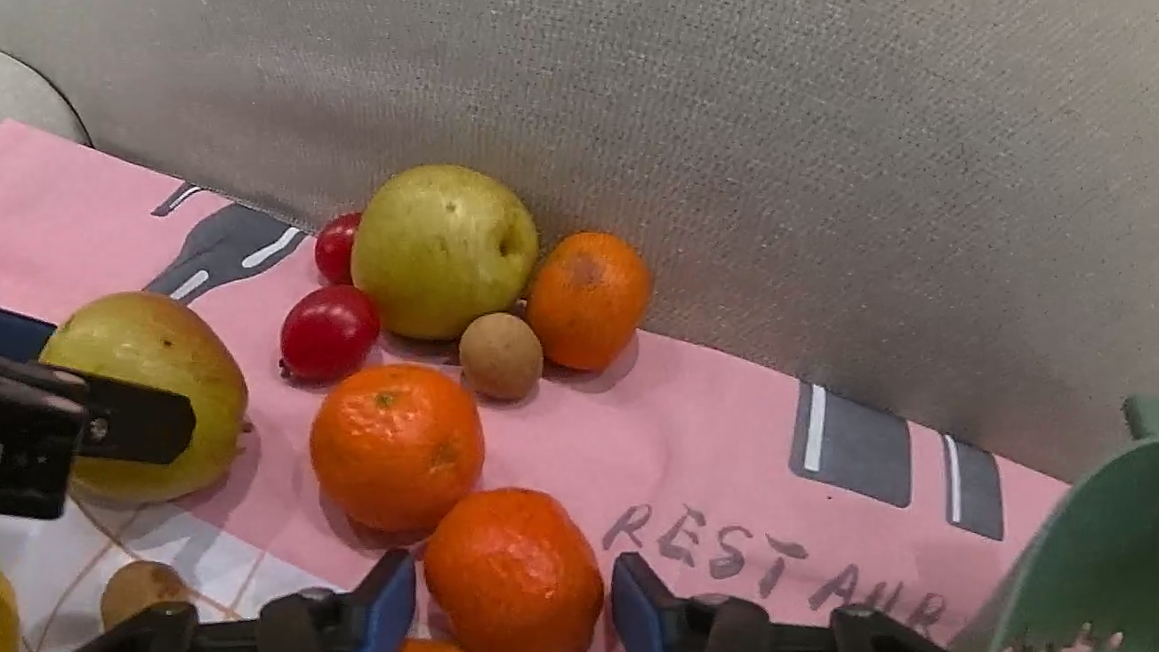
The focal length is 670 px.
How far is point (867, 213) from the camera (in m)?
0.188
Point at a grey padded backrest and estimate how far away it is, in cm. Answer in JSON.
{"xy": [615, 32], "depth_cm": 19.1}
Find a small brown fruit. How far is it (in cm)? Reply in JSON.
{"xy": [501, 355], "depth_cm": 20.4}
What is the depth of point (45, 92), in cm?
32.5
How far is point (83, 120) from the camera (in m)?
0.330
